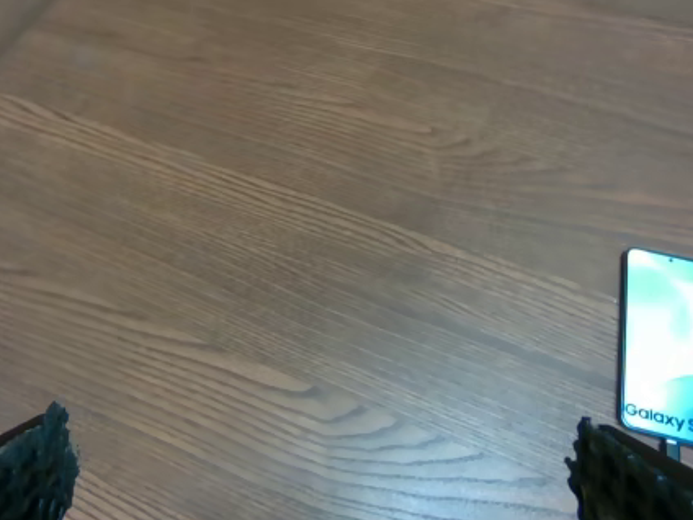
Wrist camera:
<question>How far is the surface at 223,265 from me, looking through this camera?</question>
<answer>roughly 45.7 cm</answer>
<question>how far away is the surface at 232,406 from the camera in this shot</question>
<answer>roughly 40.3 cm</answer>
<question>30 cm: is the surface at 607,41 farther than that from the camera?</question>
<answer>yes</answer>
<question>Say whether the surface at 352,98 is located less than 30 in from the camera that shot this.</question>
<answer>yes</answer>
